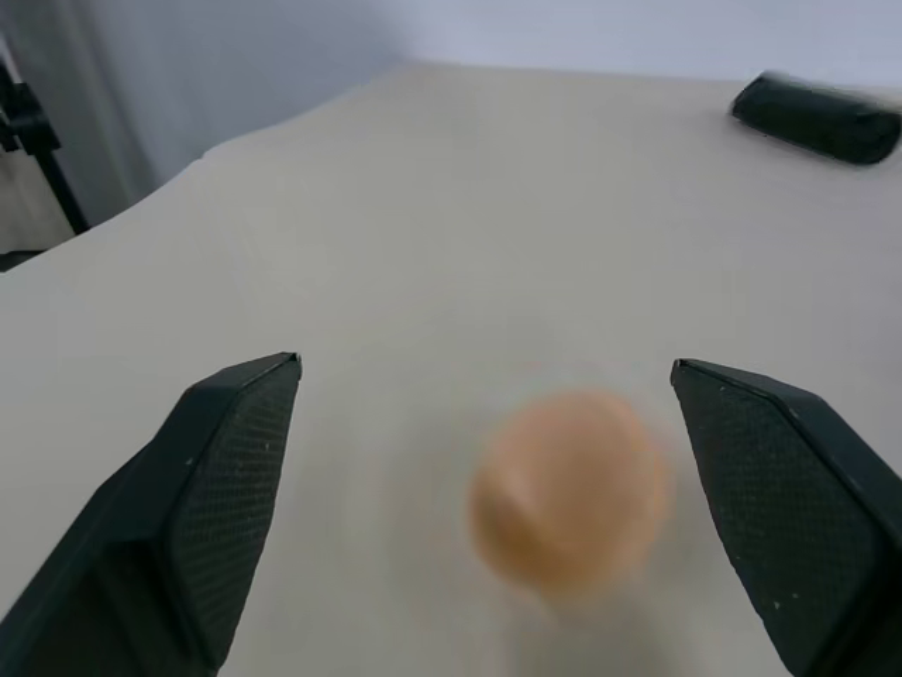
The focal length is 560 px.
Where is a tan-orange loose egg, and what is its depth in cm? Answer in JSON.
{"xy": [568, 491], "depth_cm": 13.0}
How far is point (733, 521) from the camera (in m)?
0.082
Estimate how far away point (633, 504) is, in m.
0.131
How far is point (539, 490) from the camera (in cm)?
13.1
